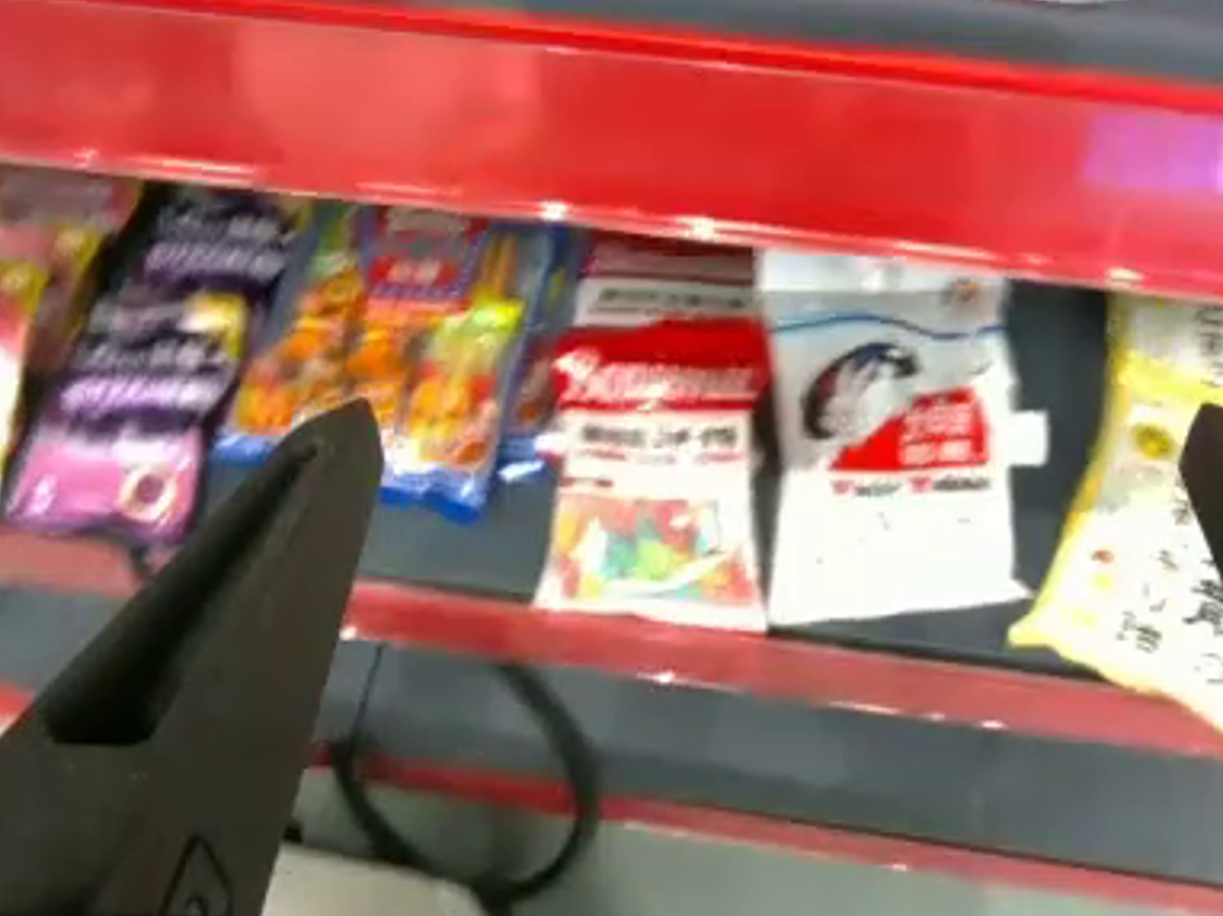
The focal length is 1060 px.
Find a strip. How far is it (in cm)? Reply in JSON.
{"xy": [635, 107], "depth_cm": 19.6}
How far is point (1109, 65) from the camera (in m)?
0.194
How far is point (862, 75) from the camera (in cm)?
18.9
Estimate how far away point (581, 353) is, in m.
0.608
